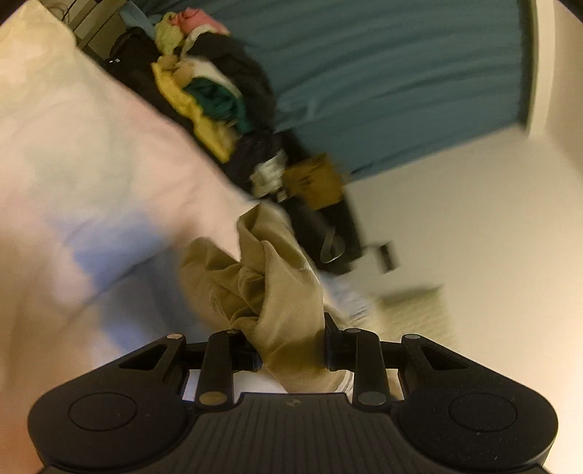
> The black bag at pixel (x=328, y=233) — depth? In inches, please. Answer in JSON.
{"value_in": 49.7}
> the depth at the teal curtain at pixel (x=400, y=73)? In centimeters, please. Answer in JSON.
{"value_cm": 120.9}
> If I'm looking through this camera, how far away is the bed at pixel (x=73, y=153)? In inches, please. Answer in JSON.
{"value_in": 8.5}
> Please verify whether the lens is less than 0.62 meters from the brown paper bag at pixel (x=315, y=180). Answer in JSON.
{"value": false}
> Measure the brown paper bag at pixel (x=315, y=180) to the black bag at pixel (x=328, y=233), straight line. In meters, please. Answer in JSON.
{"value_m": 0.411}
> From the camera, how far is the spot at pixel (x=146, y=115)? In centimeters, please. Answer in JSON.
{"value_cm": 35.6}
